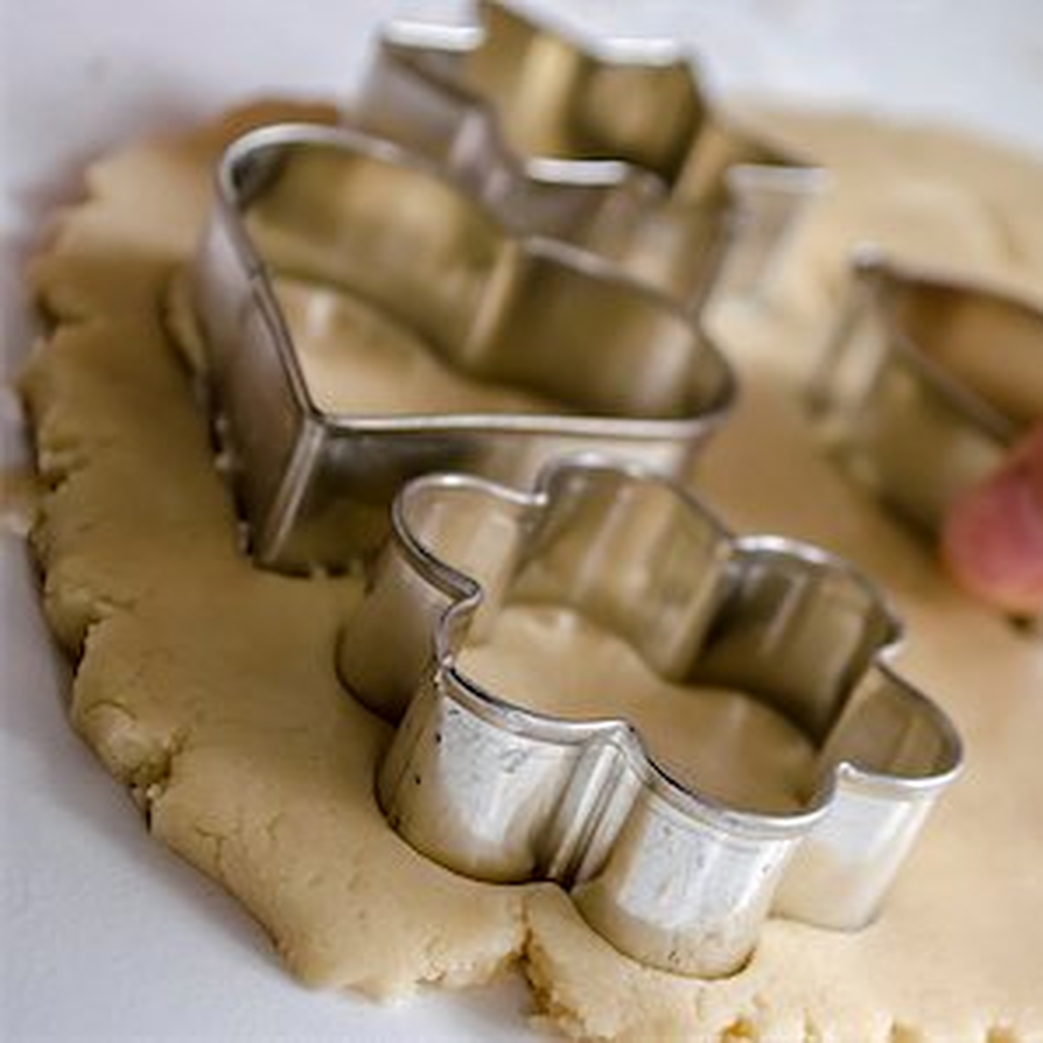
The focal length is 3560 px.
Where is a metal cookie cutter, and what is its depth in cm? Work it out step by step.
Pixel: (600, 768)
Edge pixels: (376, 586), (908, 838)
Span in the image = sqrt((908 - 376)^2 + (838 - 586)^2) = 589 px
Real span ≈ 5.8 cm
Distance = focal length * real span / span in the image = 3560 * 5.8 / 589 = 35.1 cm
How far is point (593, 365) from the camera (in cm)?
40.7
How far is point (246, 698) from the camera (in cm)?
35.0
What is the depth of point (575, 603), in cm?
37.8
